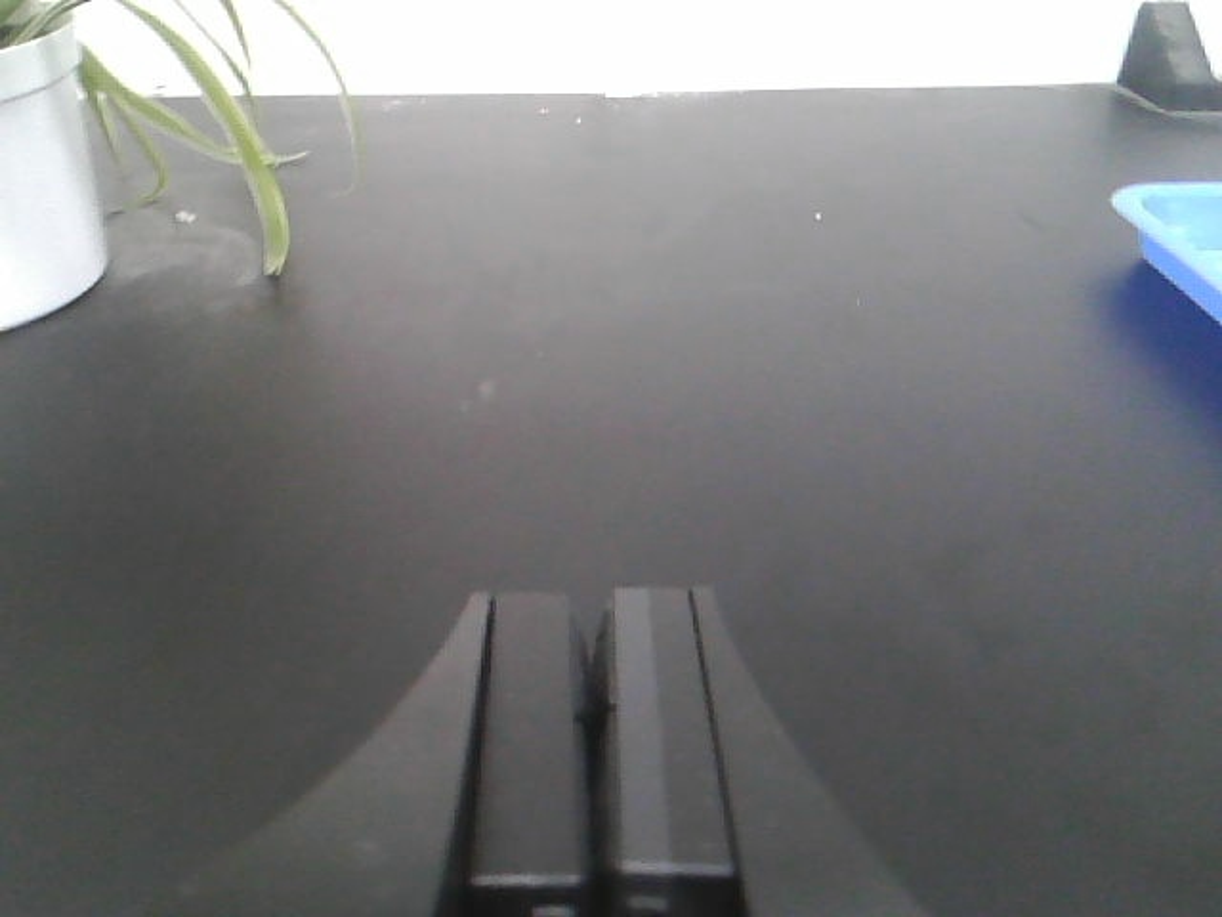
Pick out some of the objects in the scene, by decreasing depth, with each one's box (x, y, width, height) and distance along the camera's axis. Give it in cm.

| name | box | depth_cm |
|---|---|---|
| black plastic object | [1117, 2, 105, 109] | 77.8 |
| blue plastic tray | [1111, 181, 111, 142] | 54.3 |
| white plant pot | [0, 23, 107, 308] | 47.7 |
| black plastic object | [468, 594, 122, 323] | 8.0 |
| black plastic object | [600, 590, 141, 327] | 7.8 |
| black plastic object | [149, 594, 342, 323] | 7.4 |
| black plastic object | [684, 588, 242, 329] | 7.4 |

